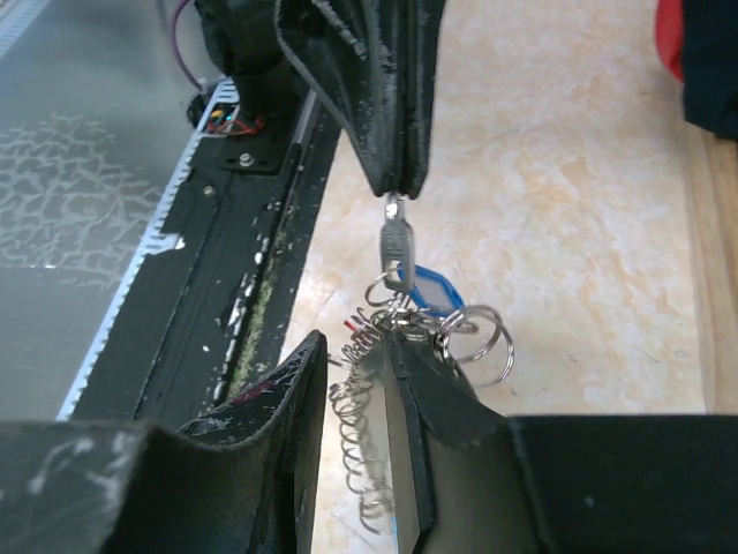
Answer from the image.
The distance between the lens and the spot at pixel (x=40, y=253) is 443 mm.
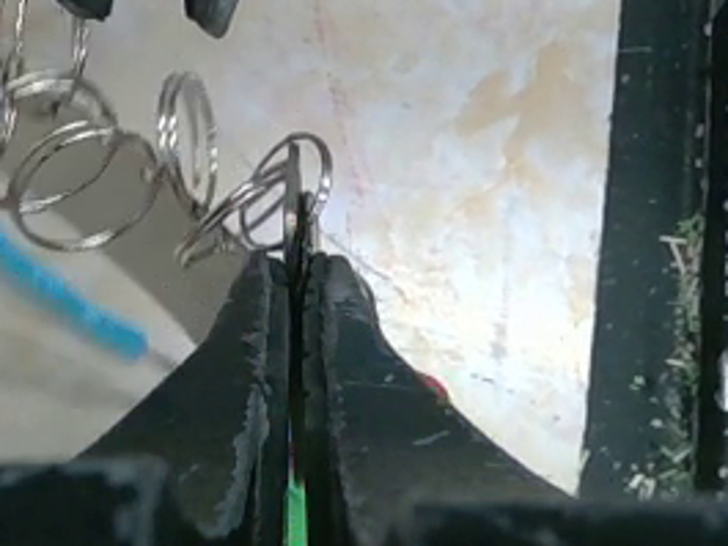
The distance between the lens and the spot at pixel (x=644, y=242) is 370 mm.
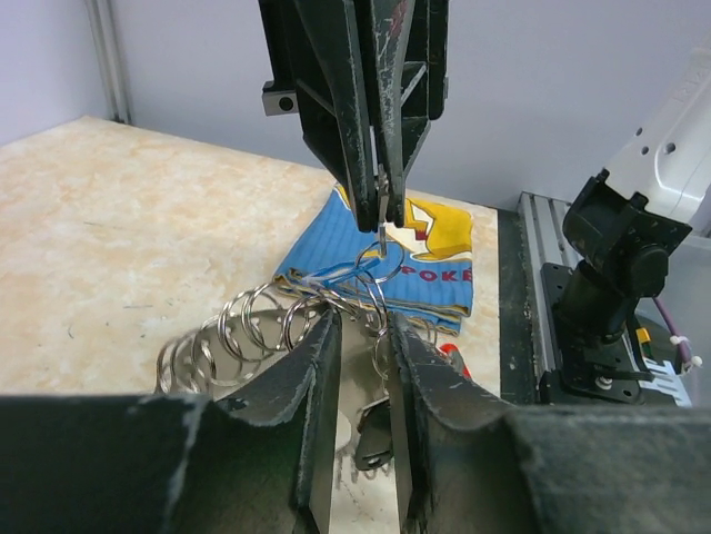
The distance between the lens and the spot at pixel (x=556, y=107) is 622 mm.
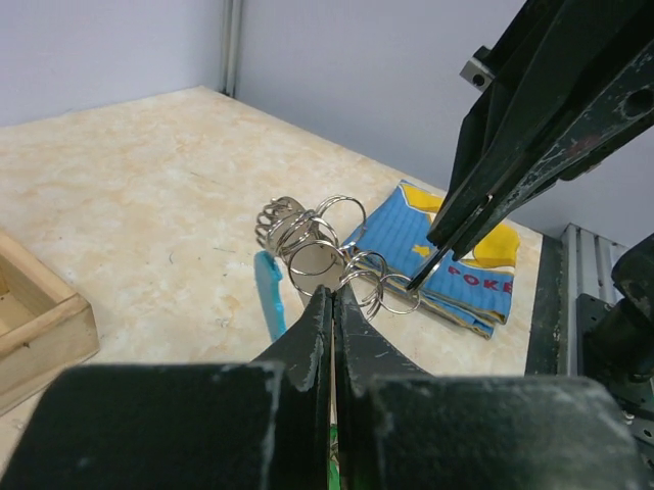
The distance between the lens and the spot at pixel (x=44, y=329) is 256 mm.
